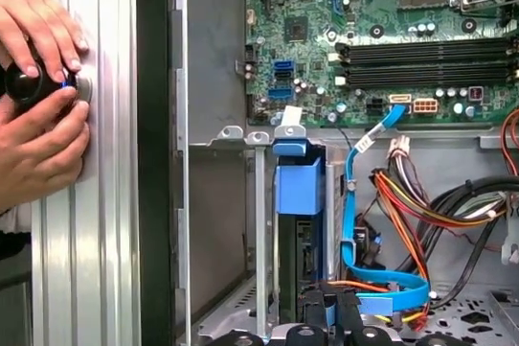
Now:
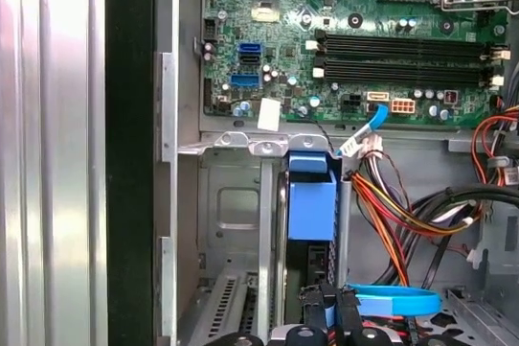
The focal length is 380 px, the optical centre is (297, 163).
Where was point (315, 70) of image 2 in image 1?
[337, 78]
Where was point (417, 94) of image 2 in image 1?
[439, 93]
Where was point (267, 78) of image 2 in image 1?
[297, 89]
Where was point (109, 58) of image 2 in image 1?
[139, 76]
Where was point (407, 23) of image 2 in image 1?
[426, 27]
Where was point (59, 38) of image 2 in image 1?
hidden
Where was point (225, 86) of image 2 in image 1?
[263, 99]
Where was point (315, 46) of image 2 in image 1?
[337, 57]
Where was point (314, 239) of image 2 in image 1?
[299, 213]
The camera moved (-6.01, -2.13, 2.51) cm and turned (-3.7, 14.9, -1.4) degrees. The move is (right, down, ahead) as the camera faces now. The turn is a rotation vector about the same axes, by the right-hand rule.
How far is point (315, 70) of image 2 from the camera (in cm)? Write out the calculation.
In image 1: (337, 78)
Lens distortion: small
With the camera's turn undone = (337, 78) rotated by (3.7, -14.9, 1.4) degrees = (240, 51)
Disparity in x = 240 - 315 = -75 px
Pixels from centre = 240 - 297 = -57 px
Depth = (focal length × move right - pixels from centre × move ahead) / disparity = (380 × (-6.01) - (-57) × 2.51) / (-75) = (-2283.8 - (-143.07)) / (-75) = -2140.73 / (-75) = 28.5 cm
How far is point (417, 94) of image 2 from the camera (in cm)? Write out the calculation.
In image 1: (439, 93)
Lens distortion: small
With the camera's turn undone = (439, 93) rotated by (3.7, -14.9, 1.4) degrees = (337, 74)
Disparity in x = 337 - 417 = -80 px
Pixels from centre = 337 - 297 = 40 px
Depth = (focal length × move right - pixels from centre × move ahead) / disparity = (380 × (-6.01) - 40 × 2.51) / (-80) = (-2283.8 - 100.4) / (-80) = -2384.2 / (-80) = 29.8 cm
